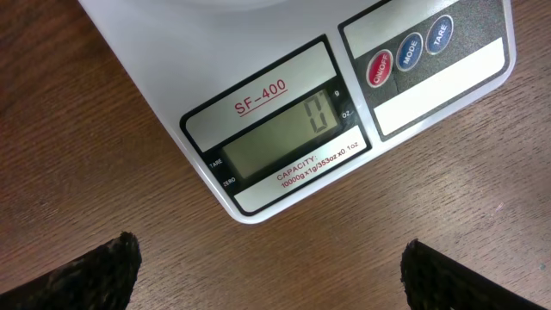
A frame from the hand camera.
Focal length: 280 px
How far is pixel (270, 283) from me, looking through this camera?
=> approximately 16.2 cm
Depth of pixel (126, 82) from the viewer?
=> approximately 12.6 cm
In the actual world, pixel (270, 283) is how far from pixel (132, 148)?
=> approximately 10.6 cm
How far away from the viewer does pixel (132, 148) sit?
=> approximately 13.4 cm
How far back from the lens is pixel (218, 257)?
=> approximately 15.4 cm
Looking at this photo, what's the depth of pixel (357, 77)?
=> approximately 11.8 cm
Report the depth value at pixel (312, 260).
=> approximately 16.2 cm
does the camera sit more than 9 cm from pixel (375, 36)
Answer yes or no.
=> yes
